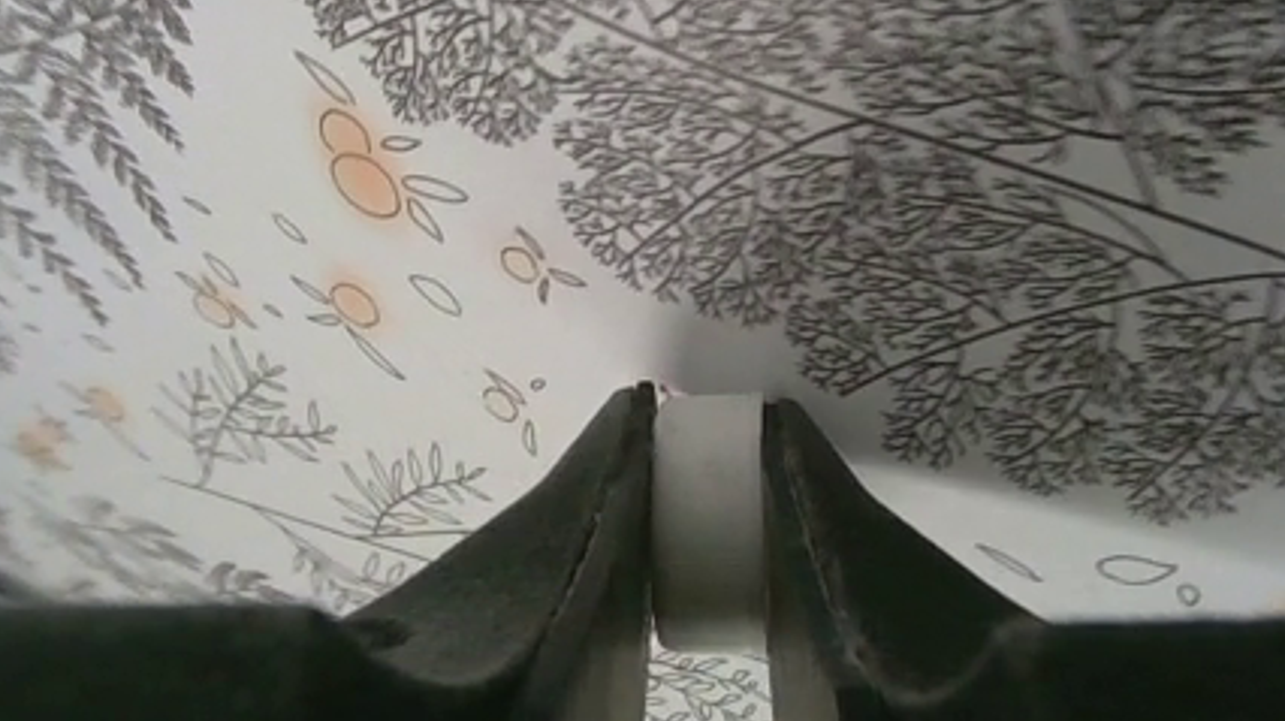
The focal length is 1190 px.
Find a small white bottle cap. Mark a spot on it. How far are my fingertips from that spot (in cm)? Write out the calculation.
Where the fingertips would meet: pixel (709, 419), depth ≈ 14.9 cm
Small white bottle cap: pixel (710, 526), depth ≈ 13.0 cm
Ahead = object depth − fingertip depth = 13.0 − 14.9 = -1.9 cm
Right of the fingertips ≈ 0.0 cm
Down from the fingertips ≈ 0.9 cm
Total distance = √(ahead² + right² + down²) = √((-1.9)² + 0.0² + 0.9²) = 2.1 cm
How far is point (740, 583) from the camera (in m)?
0.13
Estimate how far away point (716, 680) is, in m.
0.19
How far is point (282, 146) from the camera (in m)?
0.16
